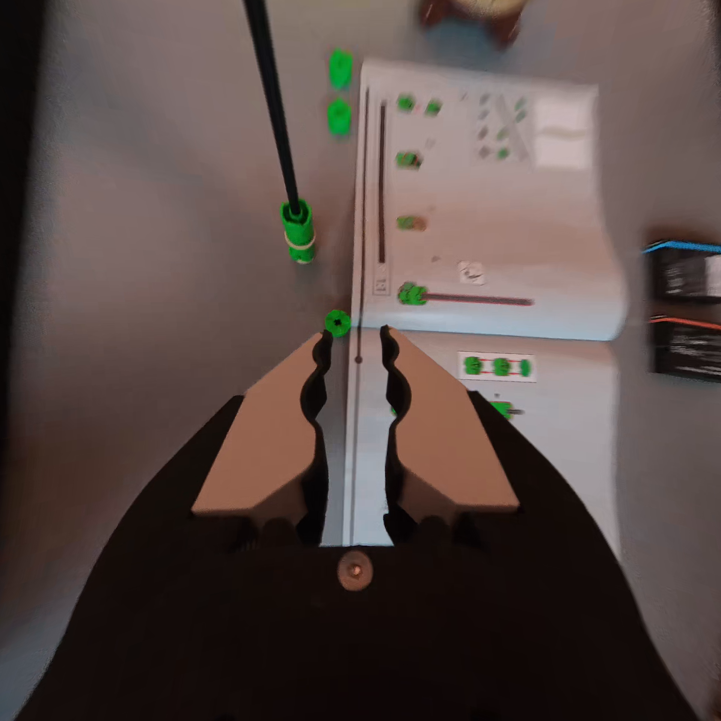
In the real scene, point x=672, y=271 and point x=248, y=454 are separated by 29 cm, point to point.
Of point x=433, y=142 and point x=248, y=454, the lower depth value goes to point x=248, y=454.
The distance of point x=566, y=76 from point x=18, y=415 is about 43 cm.
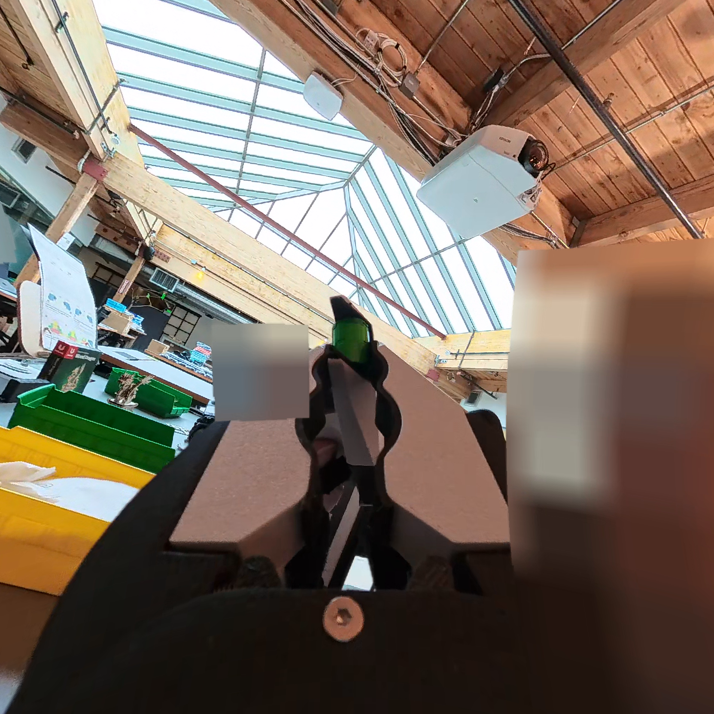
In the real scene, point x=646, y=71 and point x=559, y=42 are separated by 49 cm, point to point.
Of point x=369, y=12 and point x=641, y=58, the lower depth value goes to point x=641, y=58.
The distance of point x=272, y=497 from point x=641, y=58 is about 288 cm.
